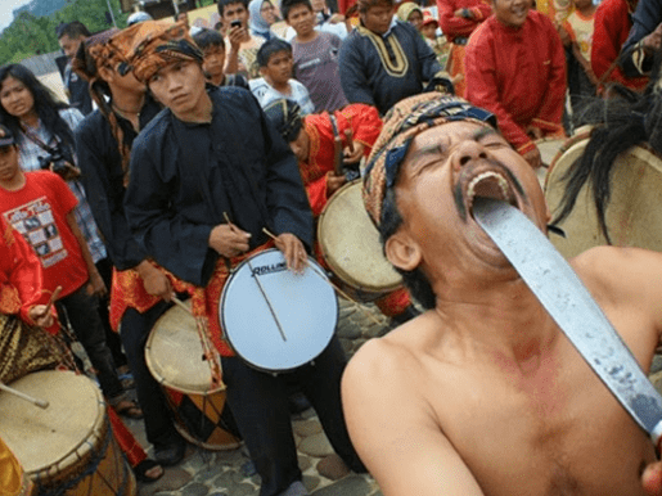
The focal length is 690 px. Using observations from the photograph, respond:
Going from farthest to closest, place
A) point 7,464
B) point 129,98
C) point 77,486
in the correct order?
point 129,98, point 77,486, point 7,464

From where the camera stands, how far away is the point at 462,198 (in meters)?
1.68

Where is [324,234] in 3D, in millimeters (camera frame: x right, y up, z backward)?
(-44, 96, -4968)

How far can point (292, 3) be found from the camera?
25.8ft

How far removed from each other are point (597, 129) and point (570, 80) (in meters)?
5.59

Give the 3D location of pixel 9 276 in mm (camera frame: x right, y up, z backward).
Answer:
(-1893, -173, -4128)

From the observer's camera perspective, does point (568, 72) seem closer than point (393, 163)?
No

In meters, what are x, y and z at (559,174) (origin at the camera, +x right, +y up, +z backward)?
(0.86, 0.28, -2.57)

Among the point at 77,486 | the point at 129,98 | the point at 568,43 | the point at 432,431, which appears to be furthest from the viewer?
the point at 568,43

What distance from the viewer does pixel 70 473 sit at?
3610 mm

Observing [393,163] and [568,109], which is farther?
[568,109]

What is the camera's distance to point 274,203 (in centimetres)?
395

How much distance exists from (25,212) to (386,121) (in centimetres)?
374

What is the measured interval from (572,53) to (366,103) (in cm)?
273

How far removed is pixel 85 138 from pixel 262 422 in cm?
211

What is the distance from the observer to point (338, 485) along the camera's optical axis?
403 centimetres

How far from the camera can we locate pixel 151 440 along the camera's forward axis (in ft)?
15.6

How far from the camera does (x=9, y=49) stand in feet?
193

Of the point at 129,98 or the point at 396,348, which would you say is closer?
the point at 396,348

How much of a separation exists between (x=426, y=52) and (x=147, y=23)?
128 inches

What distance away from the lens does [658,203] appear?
2.25 meters

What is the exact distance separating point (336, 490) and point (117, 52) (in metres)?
2.89

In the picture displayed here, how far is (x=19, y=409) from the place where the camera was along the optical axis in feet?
12.0
